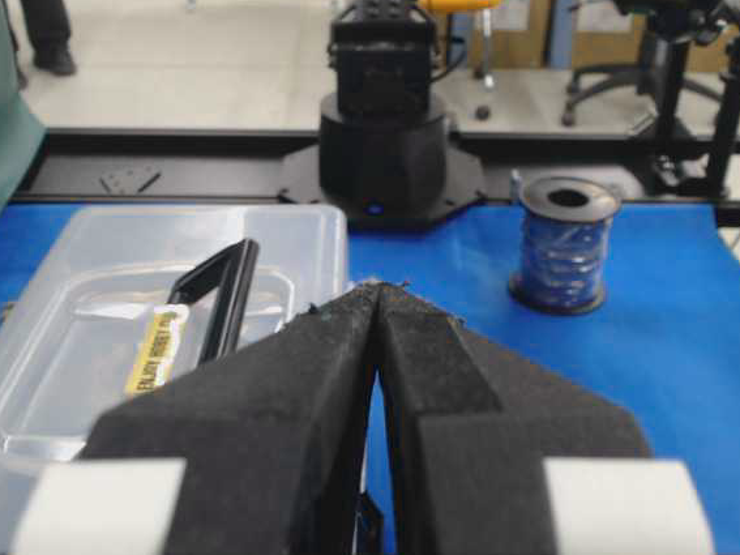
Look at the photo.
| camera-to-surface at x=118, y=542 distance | 5.4 cm |
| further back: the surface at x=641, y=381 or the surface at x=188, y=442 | the surface at x=641, y=381 |
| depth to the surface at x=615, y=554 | 5.3 cm |
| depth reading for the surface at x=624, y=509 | 5.5 cm |
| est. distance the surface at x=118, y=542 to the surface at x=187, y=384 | 2.1 cm |
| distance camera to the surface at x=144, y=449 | 6.1 cm |
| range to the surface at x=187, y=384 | 7.4 cm |
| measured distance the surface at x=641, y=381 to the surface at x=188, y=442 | 7.5 cm |
